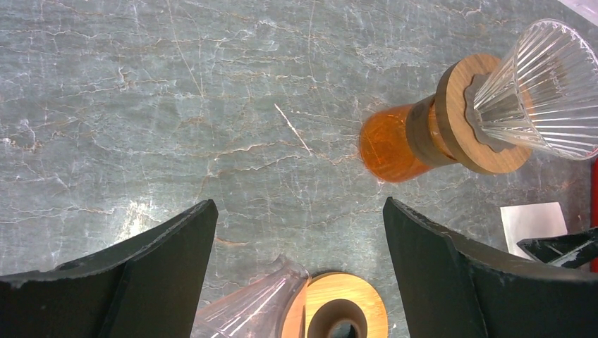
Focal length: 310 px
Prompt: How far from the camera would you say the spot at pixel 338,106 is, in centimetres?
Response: Depth: 35.8 centimetres.

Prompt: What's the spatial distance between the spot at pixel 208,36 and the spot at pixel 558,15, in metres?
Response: Just about 0.608 metres.

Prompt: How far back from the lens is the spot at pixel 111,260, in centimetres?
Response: 7.7 centimetres, roughly.

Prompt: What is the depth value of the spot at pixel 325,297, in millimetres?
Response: Maybe 310 millimetres.

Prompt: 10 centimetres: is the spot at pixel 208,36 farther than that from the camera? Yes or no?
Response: Yes

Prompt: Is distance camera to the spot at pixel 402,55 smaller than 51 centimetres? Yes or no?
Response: Yes

